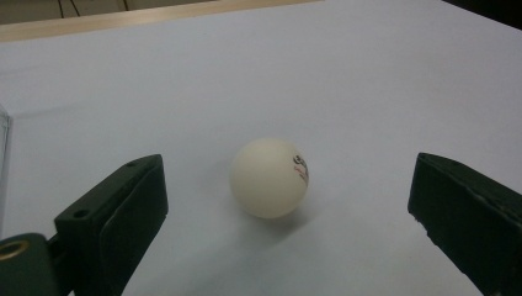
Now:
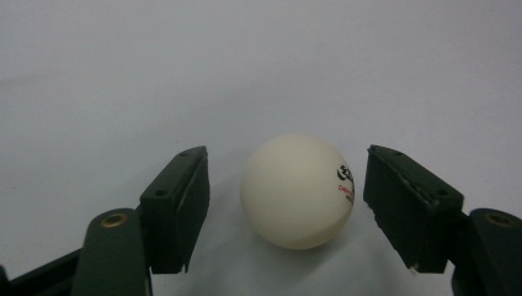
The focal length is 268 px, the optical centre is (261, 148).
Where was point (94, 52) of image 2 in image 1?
[120, 86]
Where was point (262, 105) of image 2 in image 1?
[248, 126]
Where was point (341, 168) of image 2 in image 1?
[296, 157]
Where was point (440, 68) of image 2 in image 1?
[387, 103]
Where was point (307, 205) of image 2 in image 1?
[272, 179]
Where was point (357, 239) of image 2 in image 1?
[316, 219]
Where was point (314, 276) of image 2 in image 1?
[282, 243]
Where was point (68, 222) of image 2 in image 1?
hidden
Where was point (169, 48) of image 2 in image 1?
[178, 85]
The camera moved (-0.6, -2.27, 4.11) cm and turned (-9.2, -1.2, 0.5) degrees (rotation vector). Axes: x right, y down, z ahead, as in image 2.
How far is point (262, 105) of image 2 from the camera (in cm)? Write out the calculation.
In image 1: (248, 126)
Lens distortion: small
Corrected for the turn = (248, 126) rotated by (9.2, 1.2, -0.5) degrees = (253, 82)
Shift in y = 82 - 105 = -23 px
Pixels from centre = 82 - 148 = -66 px
Depth = (focal length × move down - pixels from centre × move ahead) / shift = (268 × (-2.27) - (-66) × 4.11) / (-23) = (-608.36 - (-271.26)) / (-23) = -337.1 / (-23) = 14.7 cm
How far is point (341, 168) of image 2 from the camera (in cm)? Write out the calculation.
In image 1: (296, 157)
Lens distortion: small
Corrected for the turn = (296, 157) rotated by (9.2, 1.2, -0.5) degrees = (302, 113)
Shift in y = 113 - 168 = -55 px
Pixels from centre = 113 - 148 = -35 px
Depth = (focal length × move down - pixels from centre × move ahead) / shift = (268 × (-2.27) - (-35) × 4.11) / (-55) = (-608.36 - (-143.85)) / (-55) = -464.51 / (-55) = 8.4 cm
